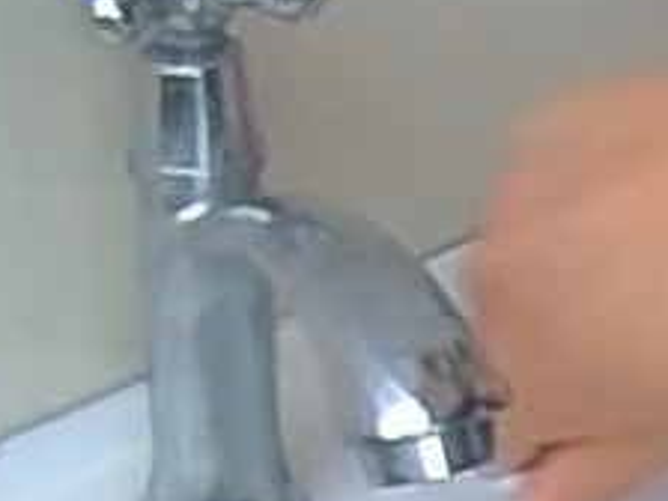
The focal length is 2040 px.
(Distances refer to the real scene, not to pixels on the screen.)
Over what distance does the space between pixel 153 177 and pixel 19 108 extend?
0.06m

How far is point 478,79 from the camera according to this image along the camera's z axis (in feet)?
1.75

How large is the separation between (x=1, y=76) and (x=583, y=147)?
14.1 cm

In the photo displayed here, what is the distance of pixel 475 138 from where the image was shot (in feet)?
1.79

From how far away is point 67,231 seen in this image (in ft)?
1.61

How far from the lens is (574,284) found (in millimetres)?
392

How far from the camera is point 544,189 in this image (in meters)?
0.40

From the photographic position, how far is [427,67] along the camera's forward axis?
0.53m

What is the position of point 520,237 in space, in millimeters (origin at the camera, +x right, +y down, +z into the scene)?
(37, -3, 399)

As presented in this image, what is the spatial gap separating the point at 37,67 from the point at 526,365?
5.58 inches

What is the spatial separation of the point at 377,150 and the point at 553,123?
5.09 inches

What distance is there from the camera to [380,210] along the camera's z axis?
55.1 cm

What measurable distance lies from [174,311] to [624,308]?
0.10 meters

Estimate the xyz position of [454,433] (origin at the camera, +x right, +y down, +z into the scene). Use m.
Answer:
(0.019, 0.030, 0.329)

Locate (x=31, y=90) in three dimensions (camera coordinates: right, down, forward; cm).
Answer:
(-6.9, -3.6, 47.1)

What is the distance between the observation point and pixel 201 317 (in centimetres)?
42.4

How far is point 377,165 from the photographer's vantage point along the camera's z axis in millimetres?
540

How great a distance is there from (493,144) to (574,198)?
15.5cm
